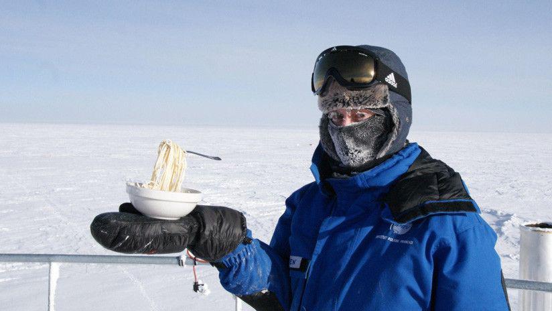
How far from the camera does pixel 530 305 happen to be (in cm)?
213

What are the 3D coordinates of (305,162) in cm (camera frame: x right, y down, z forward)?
(112, 26, 1750)

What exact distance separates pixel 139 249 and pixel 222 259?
31cm

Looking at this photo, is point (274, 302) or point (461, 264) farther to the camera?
point (274, 302)

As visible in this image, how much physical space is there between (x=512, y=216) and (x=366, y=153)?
24.3ft

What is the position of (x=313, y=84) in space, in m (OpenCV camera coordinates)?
(0.14, -0.27, 1.79)

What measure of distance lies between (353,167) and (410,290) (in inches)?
17.5

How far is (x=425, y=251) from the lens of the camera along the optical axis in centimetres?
124

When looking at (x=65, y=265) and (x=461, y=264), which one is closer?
(x=461, y=264)

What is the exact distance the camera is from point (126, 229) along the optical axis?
1371 mm

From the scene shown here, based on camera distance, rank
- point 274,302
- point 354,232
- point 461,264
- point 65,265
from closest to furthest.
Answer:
point 461,264
point 354,232
point 274,302
point 65,265

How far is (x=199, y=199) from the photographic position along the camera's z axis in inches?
57.7

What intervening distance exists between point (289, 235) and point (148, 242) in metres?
0.56

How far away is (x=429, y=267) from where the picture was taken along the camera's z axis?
1238 mm

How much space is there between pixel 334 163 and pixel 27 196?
30.4 feet

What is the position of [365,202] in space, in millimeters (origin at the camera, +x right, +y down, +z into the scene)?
(275, 145, 1429)

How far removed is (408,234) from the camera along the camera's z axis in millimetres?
1287

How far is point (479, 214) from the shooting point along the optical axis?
4.34 feet

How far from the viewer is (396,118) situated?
5.00 ft

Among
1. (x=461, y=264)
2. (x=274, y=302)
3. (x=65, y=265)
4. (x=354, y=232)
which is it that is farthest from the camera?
(x=65, y=265)

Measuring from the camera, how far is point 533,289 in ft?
6.12

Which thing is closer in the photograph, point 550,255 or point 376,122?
point 376,122

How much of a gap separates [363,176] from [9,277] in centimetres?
505
